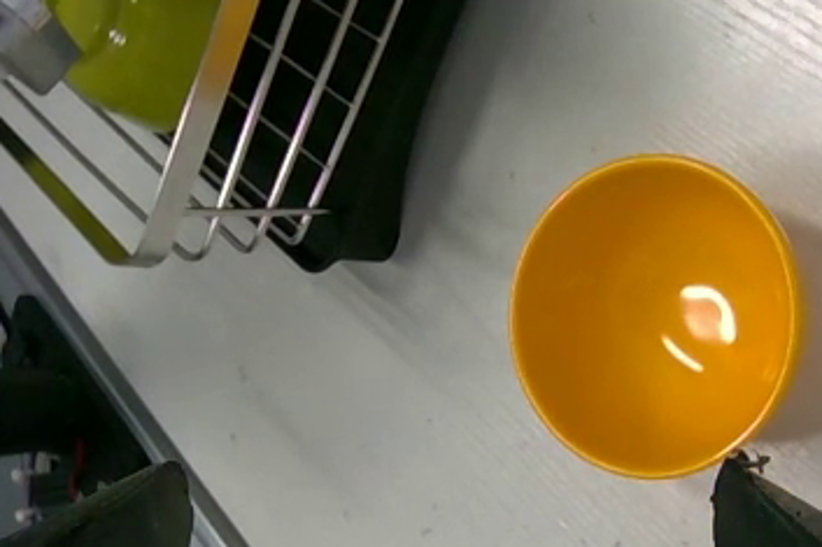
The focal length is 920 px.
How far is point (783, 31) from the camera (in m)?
0.335
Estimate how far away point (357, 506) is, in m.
0.492
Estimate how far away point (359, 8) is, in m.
0.388
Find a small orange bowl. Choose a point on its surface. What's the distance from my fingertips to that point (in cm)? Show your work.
Where the fingertips would meet: at (447, 485), depth ≈ 14.9 cm
Small orange bowl: at (655, 331), depth ≈ 35.6 cm
Forward = object depth − fingertip depth = 35.6 − 14.9 = 20.7 cm
Right of the fingertips ≈ 7.3 cm
Down from the fingertips ≈ -3.4 cm
Total distance = √(forward² + right² + down²) = √(20.7² + 7.3² + (-3.4)²) = 22.2 cm
